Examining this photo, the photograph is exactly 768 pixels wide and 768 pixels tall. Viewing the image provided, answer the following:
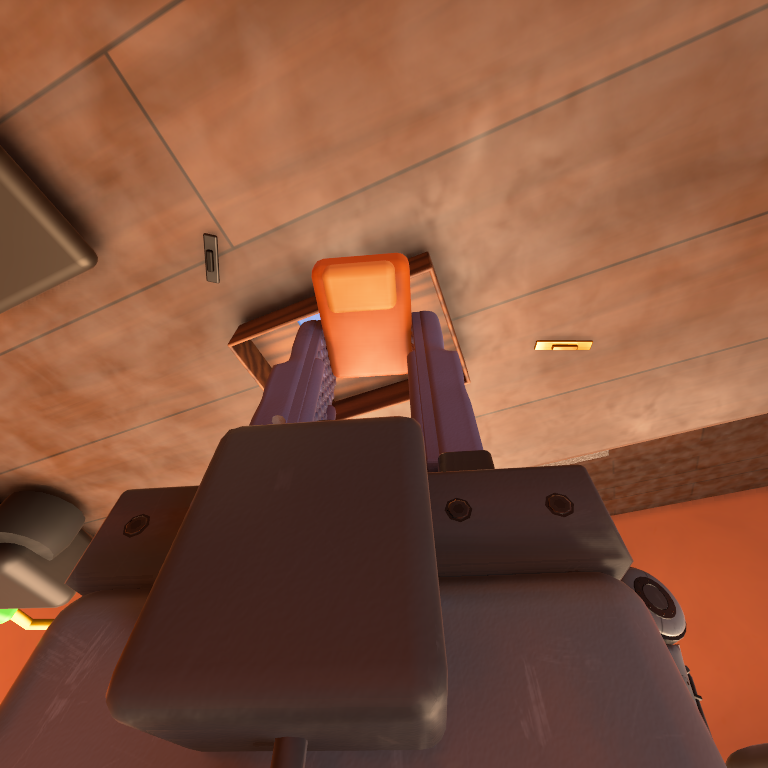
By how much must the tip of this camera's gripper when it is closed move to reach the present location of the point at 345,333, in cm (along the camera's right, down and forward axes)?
(-0.9, -0.2, -1.8)

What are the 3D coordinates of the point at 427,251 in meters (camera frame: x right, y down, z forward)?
(0.032, -0.099, 0.278)

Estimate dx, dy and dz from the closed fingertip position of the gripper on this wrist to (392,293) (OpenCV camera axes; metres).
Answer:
(0.008, -0.013, -0.033)

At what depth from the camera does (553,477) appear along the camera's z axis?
71 millimetres

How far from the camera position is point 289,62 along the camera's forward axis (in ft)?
0.702

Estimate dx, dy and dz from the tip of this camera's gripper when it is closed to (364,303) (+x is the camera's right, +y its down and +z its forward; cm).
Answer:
(-0.1, -1.0, -3.1)

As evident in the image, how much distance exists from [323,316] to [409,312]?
0.031 meters

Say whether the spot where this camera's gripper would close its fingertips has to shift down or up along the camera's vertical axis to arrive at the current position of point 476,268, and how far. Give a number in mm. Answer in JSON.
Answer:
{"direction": "up", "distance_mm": 73}

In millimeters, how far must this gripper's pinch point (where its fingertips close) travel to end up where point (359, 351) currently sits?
14

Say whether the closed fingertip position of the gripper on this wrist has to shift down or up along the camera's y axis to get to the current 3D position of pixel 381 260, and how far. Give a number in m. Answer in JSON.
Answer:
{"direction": "up", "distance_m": 0.025}

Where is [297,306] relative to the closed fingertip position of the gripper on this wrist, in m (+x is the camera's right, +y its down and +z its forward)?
(-0.064, -0.045, 0.140)

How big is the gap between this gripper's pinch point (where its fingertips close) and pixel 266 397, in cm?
5.7

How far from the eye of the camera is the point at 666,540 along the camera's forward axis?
1.693 m

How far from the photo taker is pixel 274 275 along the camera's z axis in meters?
0.294

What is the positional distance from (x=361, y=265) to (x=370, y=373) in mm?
46

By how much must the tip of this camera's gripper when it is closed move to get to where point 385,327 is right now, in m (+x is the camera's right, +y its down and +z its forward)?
(0.006, -0.004, -0.020)

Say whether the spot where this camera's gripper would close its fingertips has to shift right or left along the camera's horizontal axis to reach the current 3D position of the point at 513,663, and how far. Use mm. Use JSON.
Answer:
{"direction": "right", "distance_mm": 22}

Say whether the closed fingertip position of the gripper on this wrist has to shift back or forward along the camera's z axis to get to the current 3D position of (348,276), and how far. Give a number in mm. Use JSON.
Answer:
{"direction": "back", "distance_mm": 37}

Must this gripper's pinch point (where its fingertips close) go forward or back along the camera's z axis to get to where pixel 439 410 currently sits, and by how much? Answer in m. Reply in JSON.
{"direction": "back", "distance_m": 0.056}

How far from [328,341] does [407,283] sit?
37mm
